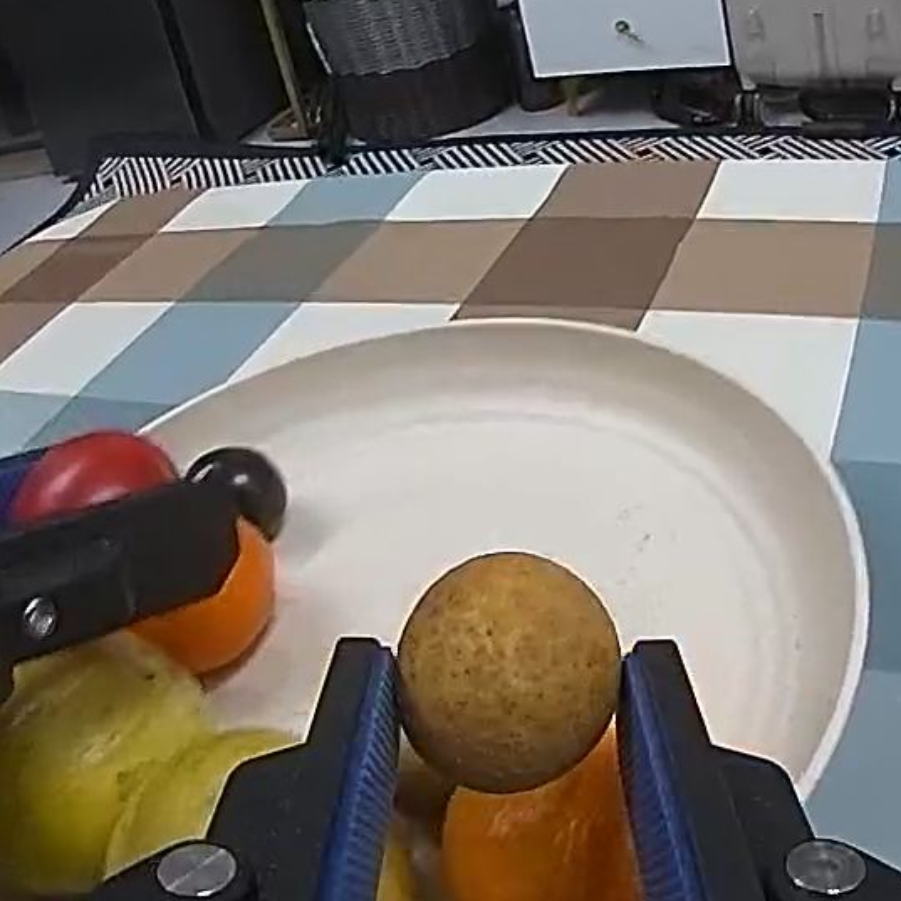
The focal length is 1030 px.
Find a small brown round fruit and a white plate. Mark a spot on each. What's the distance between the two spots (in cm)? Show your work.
Small brown round fruit: pixel (505, 646), depth ≈ 11.2 cm
White plate: pixel (599, 450), depth ≈ 24.8 cm
Gap across the image ≈ 2.9 cm
Depth gap = 24.8 - 11.2 = 13.6 cm
Total distance = √(gap across the image² + depth gap²) = √(2.9² + 13.6²) = 13.9 cm
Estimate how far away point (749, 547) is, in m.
0.21
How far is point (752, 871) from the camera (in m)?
0.08
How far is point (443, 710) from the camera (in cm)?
11.2
